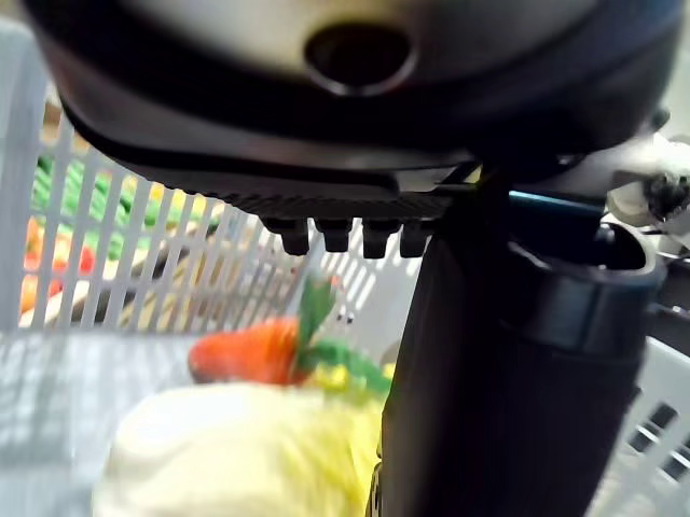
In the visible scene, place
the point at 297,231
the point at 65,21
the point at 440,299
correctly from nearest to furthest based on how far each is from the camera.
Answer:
the point at 65,21 → the point at 440,299 → the point at 297,231

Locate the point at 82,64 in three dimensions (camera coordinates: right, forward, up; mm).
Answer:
(-37, 42, 28)

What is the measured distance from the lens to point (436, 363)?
0.06 meters

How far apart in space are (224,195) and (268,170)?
0.066ft

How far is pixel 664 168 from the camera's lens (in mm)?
229

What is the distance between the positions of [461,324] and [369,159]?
0.110ft

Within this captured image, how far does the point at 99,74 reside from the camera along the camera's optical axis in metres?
0.04

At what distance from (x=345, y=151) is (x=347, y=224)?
72mm

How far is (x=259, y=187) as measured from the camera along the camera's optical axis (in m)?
0.07

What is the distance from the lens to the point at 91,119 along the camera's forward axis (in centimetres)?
5.2

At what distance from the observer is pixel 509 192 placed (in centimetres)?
6.1

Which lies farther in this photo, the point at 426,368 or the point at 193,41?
the point at 426,368

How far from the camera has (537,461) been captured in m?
0.06

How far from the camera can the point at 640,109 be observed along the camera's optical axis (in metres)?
0.05

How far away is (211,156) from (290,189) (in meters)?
0.02

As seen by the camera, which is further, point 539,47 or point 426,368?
point 426,368

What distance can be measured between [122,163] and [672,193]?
31.6cm

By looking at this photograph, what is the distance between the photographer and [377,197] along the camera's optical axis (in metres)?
0.07

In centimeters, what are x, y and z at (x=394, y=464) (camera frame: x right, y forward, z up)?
(0.8, 8.0, -4.7)

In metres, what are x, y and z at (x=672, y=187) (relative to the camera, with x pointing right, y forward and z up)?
(0.221, 0.228, 0.061)

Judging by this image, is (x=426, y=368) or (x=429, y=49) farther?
(x=426, y=368)

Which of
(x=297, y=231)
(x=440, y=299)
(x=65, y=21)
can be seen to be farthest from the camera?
(x=297, y=231)

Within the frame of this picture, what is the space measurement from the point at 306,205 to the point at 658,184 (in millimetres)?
278
